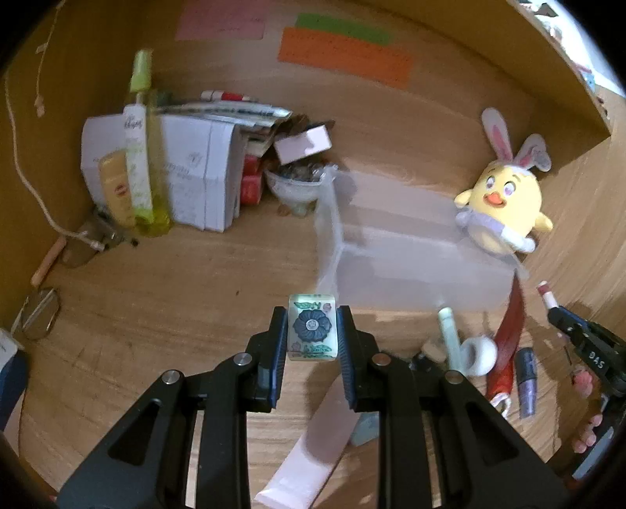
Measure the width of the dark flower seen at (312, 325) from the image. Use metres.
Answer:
0.018 metres.
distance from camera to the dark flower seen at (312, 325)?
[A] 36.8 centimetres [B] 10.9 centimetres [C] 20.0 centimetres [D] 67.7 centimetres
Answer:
[B]
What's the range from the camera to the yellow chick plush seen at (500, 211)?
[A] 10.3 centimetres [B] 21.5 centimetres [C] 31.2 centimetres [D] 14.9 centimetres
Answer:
[C]
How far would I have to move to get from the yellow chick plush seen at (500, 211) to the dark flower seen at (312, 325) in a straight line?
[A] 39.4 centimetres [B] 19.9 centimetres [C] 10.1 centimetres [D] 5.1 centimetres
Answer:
[A]
